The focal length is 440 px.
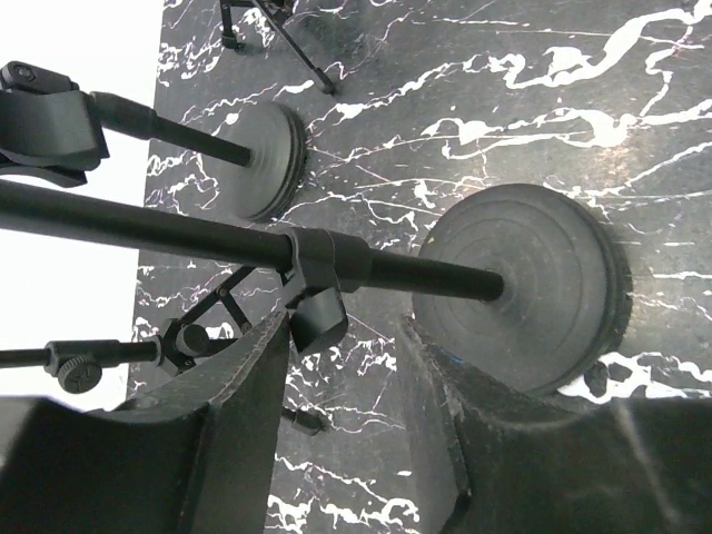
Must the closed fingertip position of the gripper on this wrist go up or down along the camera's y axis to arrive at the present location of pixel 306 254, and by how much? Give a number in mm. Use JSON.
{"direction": "up", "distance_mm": 24}

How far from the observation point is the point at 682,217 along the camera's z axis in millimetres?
200

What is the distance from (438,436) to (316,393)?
275mm

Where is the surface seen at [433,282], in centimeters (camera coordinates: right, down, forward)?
(3.8, 0.5, 19.4)

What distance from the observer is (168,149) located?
530 mm

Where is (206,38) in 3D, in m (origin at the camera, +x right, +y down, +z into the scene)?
(-0.163, -0.268, 0.498)

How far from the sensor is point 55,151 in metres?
0.247

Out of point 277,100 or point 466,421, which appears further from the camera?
point 277,100

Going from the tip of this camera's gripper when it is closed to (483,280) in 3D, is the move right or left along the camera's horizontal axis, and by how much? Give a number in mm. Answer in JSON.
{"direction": "right", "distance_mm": 70}

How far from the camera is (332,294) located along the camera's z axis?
13.3cm

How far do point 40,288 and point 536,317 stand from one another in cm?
51.2

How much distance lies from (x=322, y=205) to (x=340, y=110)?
7.7cm

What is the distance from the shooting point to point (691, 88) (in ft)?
0.664

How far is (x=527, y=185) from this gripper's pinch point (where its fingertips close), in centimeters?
14.5

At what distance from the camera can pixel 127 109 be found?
0.978ft

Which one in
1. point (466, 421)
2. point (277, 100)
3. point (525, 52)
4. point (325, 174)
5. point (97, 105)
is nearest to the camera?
point (466, 421)

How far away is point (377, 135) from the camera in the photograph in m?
0.322

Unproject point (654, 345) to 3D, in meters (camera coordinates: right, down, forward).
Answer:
(0.144, 0.035, 0.202)

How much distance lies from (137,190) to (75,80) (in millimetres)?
141

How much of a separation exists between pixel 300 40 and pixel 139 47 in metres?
0.303

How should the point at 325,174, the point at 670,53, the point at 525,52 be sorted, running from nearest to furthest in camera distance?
the point at 670,53 → the point at 525,52 → the point at 325,174

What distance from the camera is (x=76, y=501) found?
3.4 centimetres

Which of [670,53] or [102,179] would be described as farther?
[102,179]

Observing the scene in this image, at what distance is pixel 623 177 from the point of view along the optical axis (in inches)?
8.54

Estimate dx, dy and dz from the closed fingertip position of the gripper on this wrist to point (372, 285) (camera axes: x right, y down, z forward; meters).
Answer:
(0.012, -0.012, 0.025)

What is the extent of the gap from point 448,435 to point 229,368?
4.9cm
